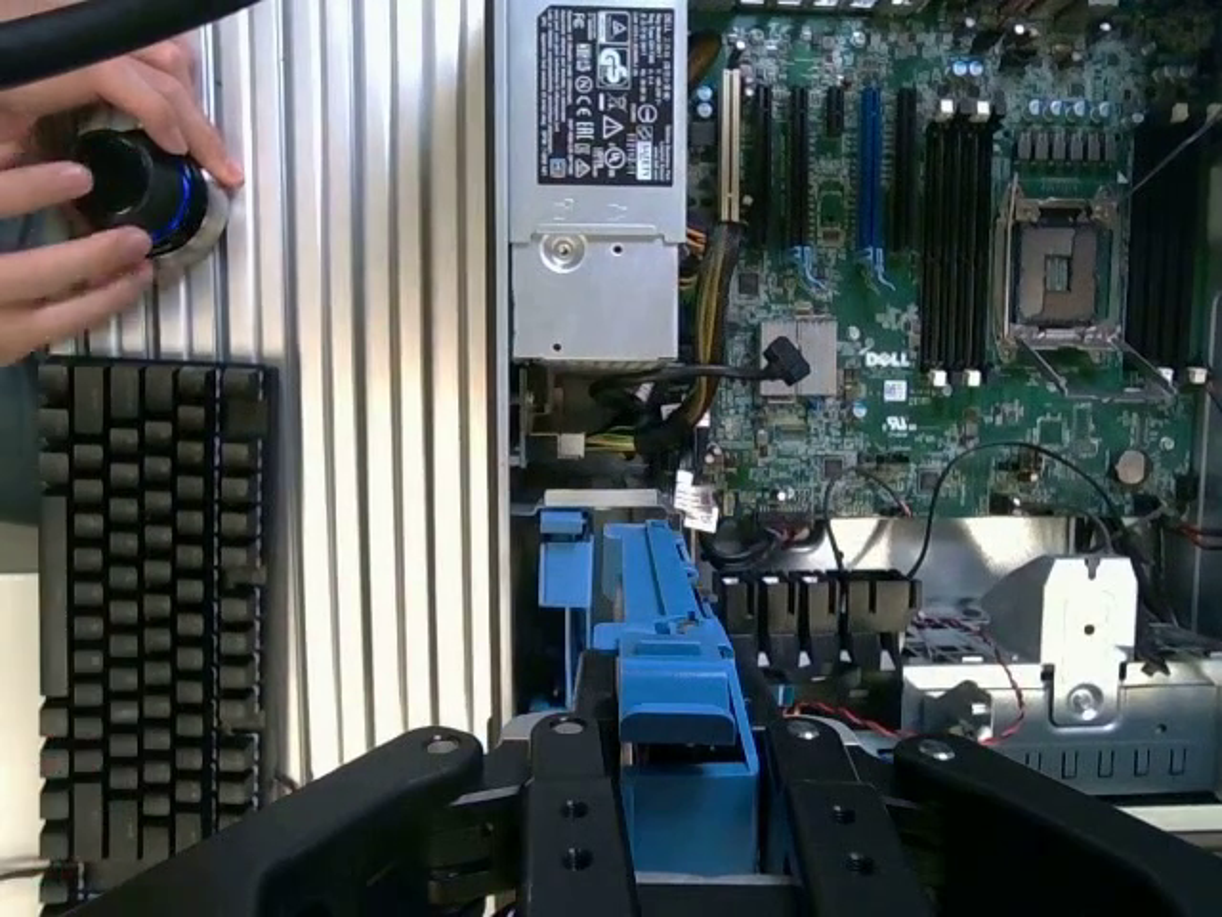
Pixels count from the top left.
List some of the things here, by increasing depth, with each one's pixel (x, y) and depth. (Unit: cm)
1. silver power supply: [596, 128]; 27.9 cm
2. black keyboard: [155, 476]; 41.5 cm
3. green motherboard: [948, 211]; 43.3 cm

